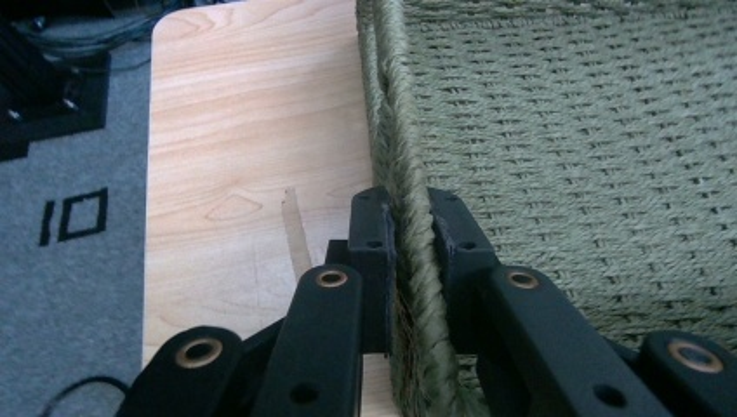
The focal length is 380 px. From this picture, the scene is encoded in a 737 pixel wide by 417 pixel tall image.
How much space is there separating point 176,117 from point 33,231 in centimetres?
89.8

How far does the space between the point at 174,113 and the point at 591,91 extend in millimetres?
276

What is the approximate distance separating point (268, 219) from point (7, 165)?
1133 millimetres

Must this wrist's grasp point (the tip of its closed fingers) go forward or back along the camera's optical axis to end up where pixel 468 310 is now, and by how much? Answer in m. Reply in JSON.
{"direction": "back", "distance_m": 0.032}

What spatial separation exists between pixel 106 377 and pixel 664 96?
3.042ft

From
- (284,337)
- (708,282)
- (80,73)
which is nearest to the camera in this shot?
(284,337)

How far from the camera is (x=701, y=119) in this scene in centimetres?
23.5

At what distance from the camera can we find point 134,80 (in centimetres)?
107.9

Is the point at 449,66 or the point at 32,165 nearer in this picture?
the point at 449,66

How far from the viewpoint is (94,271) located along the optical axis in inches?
32.07

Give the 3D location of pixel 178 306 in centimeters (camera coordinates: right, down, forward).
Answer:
(-9.5, 4.9, 18.8)

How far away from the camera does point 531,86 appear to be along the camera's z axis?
0.819 ft

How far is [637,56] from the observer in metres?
0.262

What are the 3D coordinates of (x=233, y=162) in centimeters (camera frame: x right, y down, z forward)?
(-8.2, -2.8, 22.9)

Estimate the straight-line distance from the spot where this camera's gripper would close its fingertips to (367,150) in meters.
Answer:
0.127

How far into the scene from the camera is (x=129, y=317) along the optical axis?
76.7 cm

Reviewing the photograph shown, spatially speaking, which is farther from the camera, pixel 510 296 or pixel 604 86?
pixel 604 86

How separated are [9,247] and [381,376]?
105.4 cm

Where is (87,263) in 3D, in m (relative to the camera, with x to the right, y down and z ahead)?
(-0.619, 0.120, 0.825)

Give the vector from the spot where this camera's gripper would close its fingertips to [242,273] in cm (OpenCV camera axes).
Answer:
(-7.5, 2.6, 8.2)

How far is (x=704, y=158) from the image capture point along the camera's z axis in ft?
0.723

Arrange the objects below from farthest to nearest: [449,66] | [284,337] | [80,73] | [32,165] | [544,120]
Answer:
1. [80,73]
2. [32,165]
3. [449,66]
4. [544,120]
5. [284,337]

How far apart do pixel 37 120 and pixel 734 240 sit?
4.407 ft

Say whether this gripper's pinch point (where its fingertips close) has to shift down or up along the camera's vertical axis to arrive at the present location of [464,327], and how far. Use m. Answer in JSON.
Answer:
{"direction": "down", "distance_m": 0.018}

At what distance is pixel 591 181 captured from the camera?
0.214 m

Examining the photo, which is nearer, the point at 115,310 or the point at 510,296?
the point at 510,296

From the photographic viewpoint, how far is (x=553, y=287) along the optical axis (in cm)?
7.0
